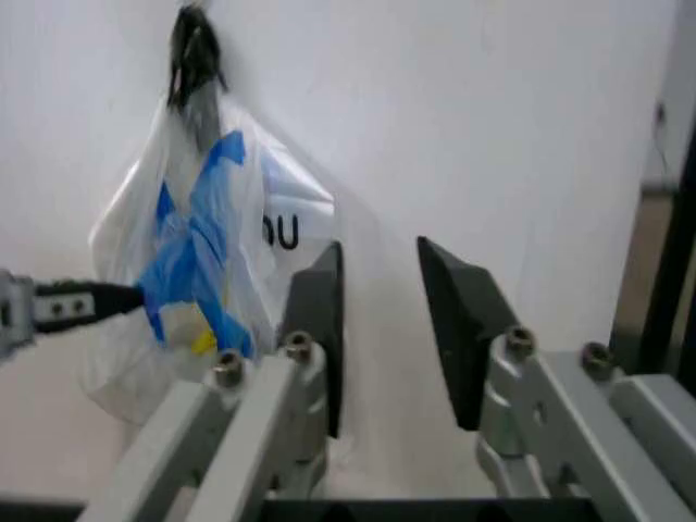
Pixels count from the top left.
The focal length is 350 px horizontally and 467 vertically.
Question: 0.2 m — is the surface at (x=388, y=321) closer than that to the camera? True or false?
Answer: False.

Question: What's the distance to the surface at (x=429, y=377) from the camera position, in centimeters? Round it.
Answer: Roughly 49 cm from the viewpoint.

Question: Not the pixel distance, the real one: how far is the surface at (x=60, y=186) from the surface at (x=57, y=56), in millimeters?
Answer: I'd say 122 mm.

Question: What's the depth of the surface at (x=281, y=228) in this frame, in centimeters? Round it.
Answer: Approximately 40 cm.

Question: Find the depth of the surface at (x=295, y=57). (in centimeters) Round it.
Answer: About 40 cm from the camera.

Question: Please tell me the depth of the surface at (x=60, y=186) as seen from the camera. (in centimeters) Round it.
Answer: Its depth is about 46 cm.

